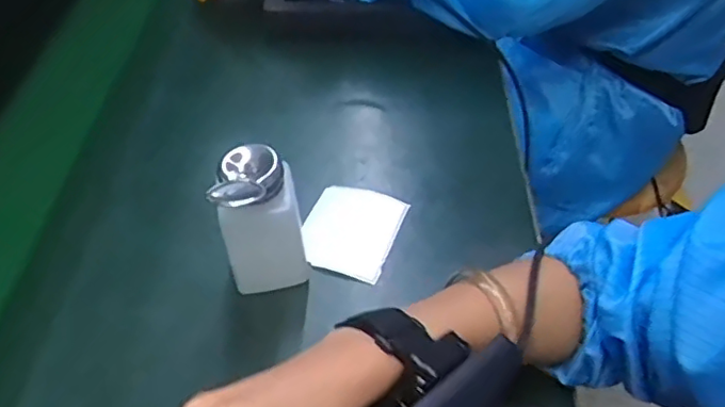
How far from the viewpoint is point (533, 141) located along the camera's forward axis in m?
0.845

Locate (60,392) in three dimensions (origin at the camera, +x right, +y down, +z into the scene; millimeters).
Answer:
(-195, 122, 409)

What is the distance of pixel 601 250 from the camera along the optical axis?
1.194ft

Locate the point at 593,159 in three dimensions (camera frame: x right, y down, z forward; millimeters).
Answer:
(312, -60, 858)

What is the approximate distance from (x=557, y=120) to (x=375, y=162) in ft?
1.253

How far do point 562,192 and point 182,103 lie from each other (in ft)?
1.707

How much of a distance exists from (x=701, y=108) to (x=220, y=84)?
26.71 inches

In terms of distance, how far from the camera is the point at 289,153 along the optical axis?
563 millimetres

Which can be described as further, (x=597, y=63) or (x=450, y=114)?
(x=597, y=63)

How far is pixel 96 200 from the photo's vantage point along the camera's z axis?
0.538 m

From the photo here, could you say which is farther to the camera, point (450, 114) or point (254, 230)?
point (450, 114)

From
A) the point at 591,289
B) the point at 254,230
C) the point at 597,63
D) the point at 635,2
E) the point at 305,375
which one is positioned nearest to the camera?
the point at 305,375

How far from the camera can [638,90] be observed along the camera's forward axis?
83.7 centimetres

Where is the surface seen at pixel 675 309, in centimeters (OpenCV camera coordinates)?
(15.9, 5.4, 32.2)

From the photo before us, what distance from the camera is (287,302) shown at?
0.453 meters

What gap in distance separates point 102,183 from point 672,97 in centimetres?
73.3

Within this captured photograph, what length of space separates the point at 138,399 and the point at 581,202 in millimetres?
671

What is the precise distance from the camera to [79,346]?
42.9 cm

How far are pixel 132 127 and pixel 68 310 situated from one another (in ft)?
0.751

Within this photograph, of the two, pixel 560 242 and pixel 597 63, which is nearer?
pixel 560 242

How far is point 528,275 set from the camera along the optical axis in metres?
0.384

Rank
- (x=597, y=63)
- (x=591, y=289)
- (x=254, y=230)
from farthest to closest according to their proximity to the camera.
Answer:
(x=597, y=63) → (x=254, y=230) → (x=591, y=289)

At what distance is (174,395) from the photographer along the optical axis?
402 millimetres
